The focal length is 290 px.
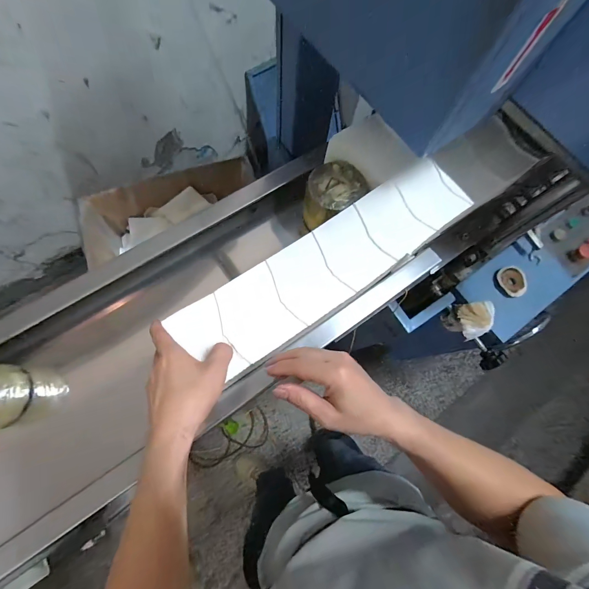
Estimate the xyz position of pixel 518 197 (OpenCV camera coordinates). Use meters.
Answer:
(0.428, -0.185, 0.563)

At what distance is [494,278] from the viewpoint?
2.392 ft

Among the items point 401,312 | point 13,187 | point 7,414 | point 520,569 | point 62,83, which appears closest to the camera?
point 520,569

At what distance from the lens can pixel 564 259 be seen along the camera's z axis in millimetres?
748

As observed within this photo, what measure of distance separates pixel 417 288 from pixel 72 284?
0.707 meters

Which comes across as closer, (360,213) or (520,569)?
(520,569)

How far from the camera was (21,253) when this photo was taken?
48.44 inches

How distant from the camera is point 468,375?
143.6 cm

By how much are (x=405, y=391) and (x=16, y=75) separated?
1.767m

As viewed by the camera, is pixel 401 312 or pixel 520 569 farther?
pixel 401 312

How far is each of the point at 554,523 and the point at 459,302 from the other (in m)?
0.470

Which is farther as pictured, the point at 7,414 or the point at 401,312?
the point at 401,312

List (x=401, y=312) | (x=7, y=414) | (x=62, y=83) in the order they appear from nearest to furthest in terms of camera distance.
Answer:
(x=7, y=414) → (x=401, y=312) → (x=62, y=83)

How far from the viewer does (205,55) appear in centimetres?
105.8

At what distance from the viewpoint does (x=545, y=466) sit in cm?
143.9

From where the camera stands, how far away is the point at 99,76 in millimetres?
926

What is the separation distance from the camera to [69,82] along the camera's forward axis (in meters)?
0.873

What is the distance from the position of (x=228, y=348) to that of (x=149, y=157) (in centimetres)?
117.2

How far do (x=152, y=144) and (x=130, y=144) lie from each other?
0.084 m

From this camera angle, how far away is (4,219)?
104.5 centimetres

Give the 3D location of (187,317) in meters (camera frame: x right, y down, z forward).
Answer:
(-0.140, 0.029, 0.383)

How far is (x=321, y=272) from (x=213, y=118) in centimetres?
114.4

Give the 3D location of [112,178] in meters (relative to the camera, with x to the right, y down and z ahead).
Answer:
(-0.716, -0.459, 1.160)
